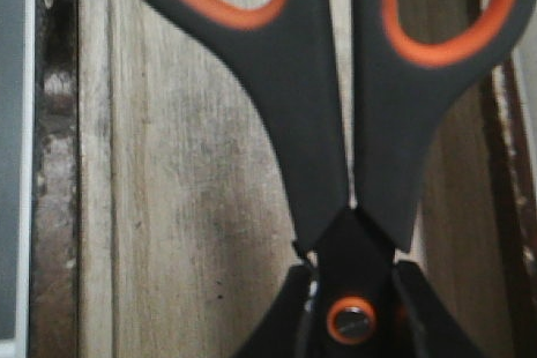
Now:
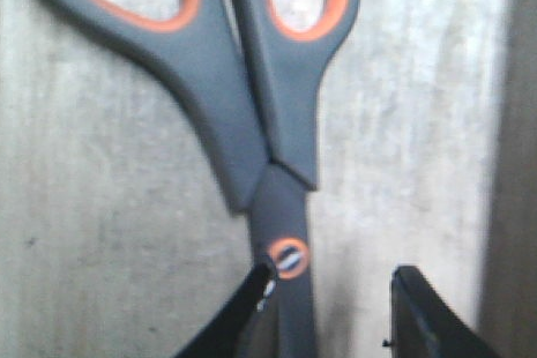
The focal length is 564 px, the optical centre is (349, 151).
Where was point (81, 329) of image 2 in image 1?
[167, 277]
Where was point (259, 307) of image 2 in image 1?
on the gripper
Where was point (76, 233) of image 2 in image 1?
[161, 218]
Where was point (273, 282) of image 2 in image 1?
on the gripper
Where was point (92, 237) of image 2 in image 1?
[171, 220]
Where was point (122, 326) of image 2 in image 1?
[191, 275]
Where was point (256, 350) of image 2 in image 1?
on the gripper
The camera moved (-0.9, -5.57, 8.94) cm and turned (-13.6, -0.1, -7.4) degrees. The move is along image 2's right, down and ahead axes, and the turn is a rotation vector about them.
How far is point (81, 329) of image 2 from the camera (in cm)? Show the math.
In image 1: (167, 277)
Lens distortion: small
Corrected for the turn = (167, 277) rotated by (13.6, 0.1, 7.4) degrees = (166, 118)
Shift in y = 118 - 329 = -211 px
Pixels from centre = 118 - 151 = -33 px
Depth = (focal length * move down - pixels from centre * move ahead) / shift = (564 * (-5.57) - (-33) * 8.94) / (-211) = (-3141.48 - (-295.02)) / (-211) = -2846.46 / (-211) = 13.5 cm
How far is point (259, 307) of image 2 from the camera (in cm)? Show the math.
In image 1: it moves with the camera, so can't triangulate
Depth by eye: about 9.5 cm
